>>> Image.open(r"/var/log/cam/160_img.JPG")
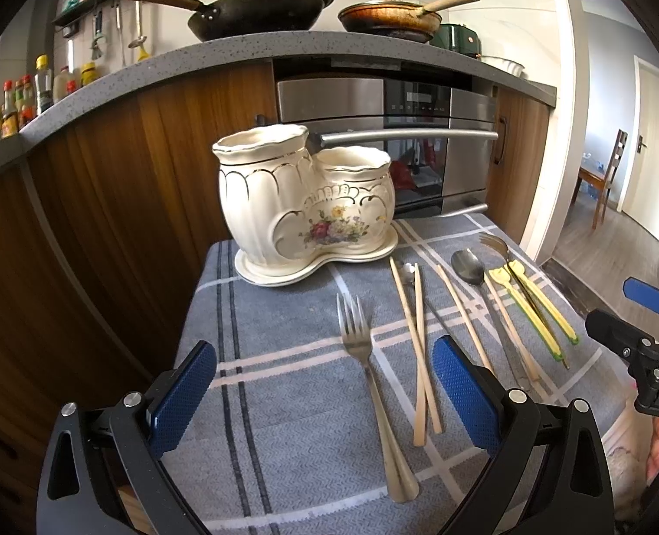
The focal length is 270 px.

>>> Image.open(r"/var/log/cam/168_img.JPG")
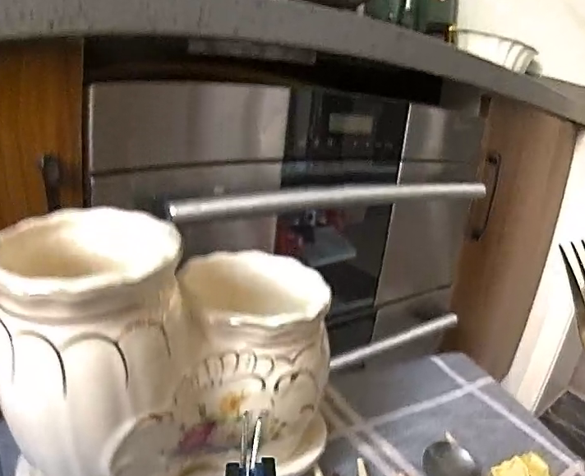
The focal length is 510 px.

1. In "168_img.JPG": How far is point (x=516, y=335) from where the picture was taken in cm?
113.9 cm
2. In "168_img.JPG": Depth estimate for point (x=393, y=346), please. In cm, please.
66.5 cm
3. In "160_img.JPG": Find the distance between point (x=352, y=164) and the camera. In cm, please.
27.3 cm
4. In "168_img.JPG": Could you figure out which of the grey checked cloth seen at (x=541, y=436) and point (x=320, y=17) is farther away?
point (x=320, y=17)
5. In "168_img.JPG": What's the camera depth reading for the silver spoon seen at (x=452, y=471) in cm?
28.0 cm
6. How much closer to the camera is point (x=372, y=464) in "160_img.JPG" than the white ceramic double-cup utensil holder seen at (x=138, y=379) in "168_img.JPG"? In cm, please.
4.2 cm
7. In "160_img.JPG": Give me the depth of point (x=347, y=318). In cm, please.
24.2 cm
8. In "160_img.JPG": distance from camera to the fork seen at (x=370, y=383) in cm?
18.8 cm
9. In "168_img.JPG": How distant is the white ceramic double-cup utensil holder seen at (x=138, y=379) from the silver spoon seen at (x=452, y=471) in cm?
20.9 cm
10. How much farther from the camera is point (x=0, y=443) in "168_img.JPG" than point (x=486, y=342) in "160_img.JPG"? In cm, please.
5.9 cm
